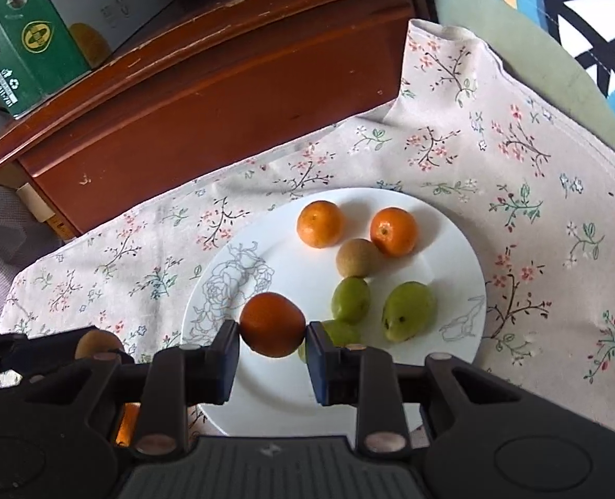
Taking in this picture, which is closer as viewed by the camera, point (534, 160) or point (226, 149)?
point (534, 160)

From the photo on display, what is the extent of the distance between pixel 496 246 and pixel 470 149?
99mm

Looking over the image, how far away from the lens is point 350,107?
1.179 feet

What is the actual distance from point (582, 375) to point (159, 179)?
1.322 feet

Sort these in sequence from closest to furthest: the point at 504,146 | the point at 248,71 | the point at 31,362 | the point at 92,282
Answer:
1. the point at 31,362
2. the point at 504,146
3. the point at 248,71
4. the point at 92,282

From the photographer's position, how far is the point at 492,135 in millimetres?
267

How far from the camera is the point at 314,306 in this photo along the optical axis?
0.854ft

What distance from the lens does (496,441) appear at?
53 mm

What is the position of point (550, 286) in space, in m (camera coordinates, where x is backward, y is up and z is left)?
(-0.213, -0.024, -0.156)

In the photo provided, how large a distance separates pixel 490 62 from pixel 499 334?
18.7 cm

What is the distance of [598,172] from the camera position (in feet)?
0.542

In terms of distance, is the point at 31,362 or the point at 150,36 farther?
the point at 150,36

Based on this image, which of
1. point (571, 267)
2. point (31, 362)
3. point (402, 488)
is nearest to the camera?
point (402, 488)

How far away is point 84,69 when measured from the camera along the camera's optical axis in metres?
0.269

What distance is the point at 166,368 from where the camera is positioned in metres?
0.086

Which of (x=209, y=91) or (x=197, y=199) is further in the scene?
(x=197, y=199)

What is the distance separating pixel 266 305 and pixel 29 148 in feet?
1.068

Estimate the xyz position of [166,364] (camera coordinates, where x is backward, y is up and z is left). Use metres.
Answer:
(-0.087, -0.028, 0.034)

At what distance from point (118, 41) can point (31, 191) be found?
0.320 meters

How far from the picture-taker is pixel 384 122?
1.168 ft

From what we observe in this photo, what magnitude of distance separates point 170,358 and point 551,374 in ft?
0.645

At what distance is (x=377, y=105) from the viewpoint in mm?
362

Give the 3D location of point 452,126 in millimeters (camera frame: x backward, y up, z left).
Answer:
(-320, 109, -132)
